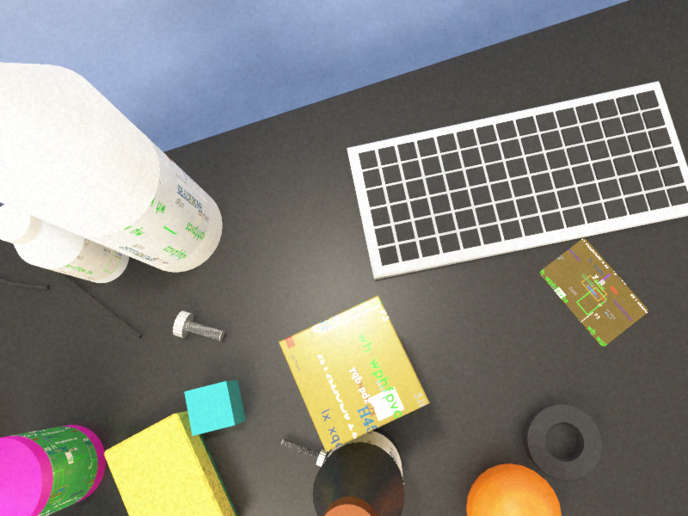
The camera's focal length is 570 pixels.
- range the bolt located at (188,326) to the box located at (353,373) (inches): 9
- range the bottle located at (59,248) to pixel (436,111) (inches): 14
- range pixel (496,463) to the keyboard located at (519,181) (inches): 10
